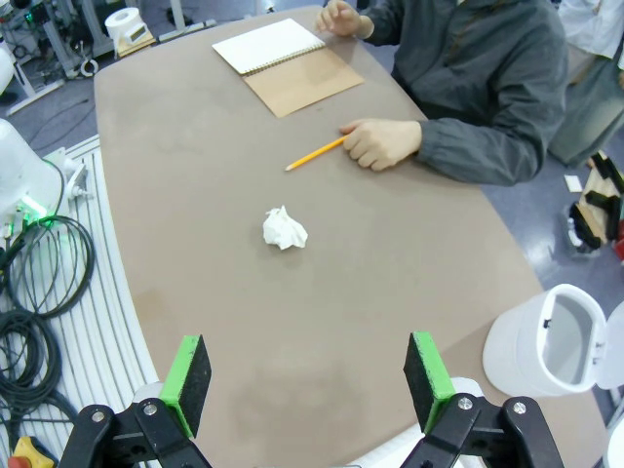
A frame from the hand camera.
(1) How far is the wrists at <410, 138> located from pixel <278, 107>? Use a full sentence.
Solution: Taking depth into account, the wrists at <410, 138> and pixel <278, 107> are 24.9 centimeters apart.
(2) Camera-to-pixel <278, 107> range? Use a full sentence.
Solution: Pixel <278, 107> is at a depth of 61.7 centimeters.
(3) So how far away from us is pixel <502, 194> in this picture? Use a full sentence.
Solution: In this image, the depth of pixel <502, 194> is roughly 165.5 centimeters.
(4) how much further back is pixel <350, 88> compared to the wrists at <410, 138>
Use a full sentence.
Solution: Compared with the wrists at <410, 138>, pixel <350, 88> is farther from the lens by 11.8 centimeters.
(5) Calculate the distance from pixel <502, 194> to pixel <533, 344>. Use a full sentence.
Solution: distance from pixel <502, 194> to pixel <533, 344> is roughly 155.2 centimeters
